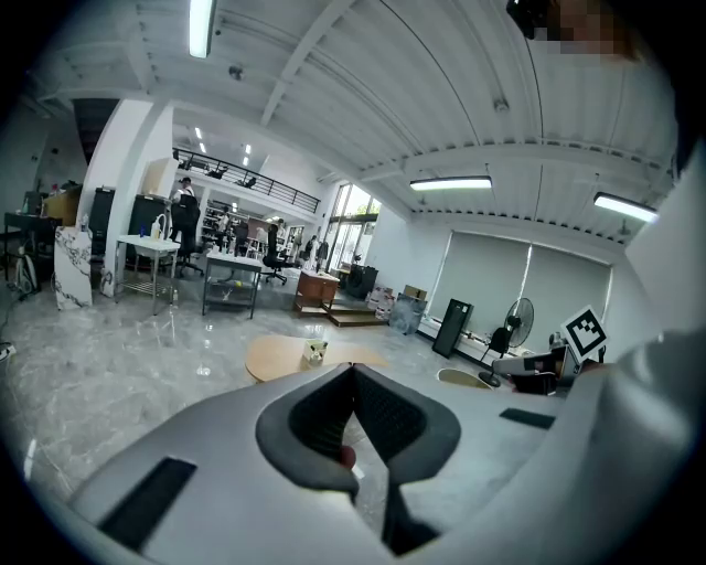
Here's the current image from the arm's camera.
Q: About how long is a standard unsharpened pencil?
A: A standard unsharpened pencil is about 19 centimetres long.
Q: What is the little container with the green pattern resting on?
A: It is resting on the light wooden table with rounded edges.
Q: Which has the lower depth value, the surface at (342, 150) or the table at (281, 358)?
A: the table at (281, 358)
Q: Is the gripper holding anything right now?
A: No, the gripper doesn't appear to be holding anything.
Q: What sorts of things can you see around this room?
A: There are several tables, office chairs, a standing fan, boxes, ceiling lights, window blinds and a black-and-white square marker.
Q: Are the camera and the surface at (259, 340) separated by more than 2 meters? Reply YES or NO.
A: NO
